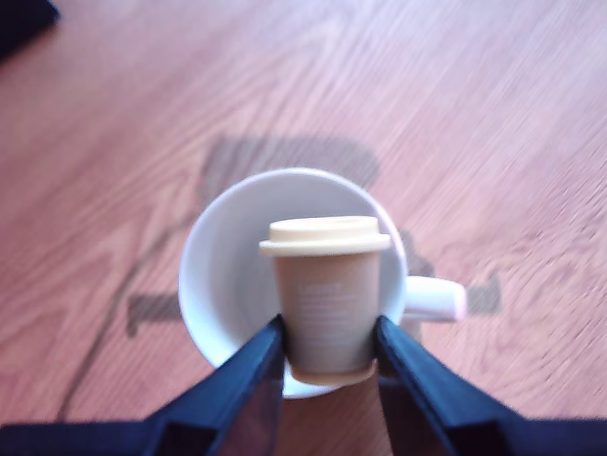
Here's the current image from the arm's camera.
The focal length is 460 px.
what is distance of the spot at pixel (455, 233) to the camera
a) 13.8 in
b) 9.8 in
b
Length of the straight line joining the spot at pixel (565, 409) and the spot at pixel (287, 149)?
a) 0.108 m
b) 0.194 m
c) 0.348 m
b
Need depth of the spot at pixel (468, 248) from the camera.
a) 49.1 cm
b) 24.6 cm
b
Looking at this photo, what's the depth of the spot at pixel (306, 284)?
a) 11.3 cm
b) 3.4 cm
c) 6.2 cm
a
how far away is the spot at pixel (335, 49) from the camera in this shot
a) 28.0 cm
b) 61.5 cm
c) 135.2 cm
a
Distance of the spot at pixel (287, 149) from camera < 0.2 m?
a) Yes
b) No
b
